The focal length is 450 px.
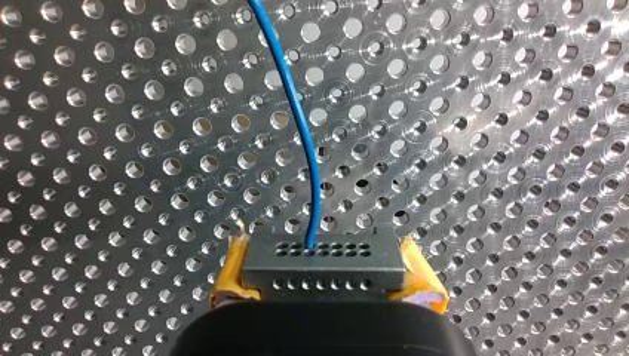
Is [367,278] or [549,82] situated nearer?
[367,278]

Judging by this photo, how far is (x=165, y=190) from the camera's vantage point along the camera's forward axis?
0.797ft

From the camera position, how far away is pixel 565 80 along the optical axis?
21.6cm

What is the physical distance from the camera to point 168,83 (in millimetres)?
221

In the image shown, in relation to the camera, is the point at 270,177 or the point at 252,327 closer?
the point at 252,327

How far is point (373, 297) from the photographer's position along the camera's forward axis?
11.3cm

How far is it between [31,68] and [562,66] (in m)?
0.257

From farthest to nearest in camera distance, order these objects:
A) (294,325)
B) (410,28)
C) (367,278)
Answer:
(410,28)
(367,278)
(294,325)

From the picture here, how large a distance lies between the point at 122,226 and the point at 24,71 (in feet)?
0.299

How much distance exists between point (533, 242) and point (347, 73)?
140mm

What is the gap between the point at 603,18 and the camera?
0.675ft

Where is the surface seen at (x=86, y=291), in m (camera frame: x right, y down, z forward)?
(-0.138, 0.061, 0.269)

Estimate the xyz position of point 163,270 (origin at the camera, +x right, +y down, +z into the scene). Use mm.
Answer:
(-90, 47, 264)

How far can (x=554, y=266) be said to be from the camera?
0.255 m

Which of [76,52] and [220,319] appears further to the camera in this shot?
[76,52]

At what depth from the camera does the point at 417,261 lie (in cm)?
12.1

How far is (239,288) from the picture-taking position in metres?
0.114

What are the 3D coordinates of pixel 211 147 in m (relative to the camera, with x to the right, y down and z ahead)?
(-0.055, -0.022, 0.233)

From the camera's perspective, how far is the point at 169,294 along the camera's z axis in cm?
27.2

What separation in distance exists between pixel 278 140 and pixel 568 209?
16.1 cm

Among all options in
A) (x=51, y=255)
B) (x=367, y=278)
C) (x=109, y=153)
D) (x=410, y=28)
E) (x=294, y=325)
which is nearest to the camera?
(x=294, y=325)

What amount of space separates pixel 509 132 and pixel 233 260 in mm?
166

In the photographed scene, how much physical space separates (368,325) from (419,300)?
0.040 m
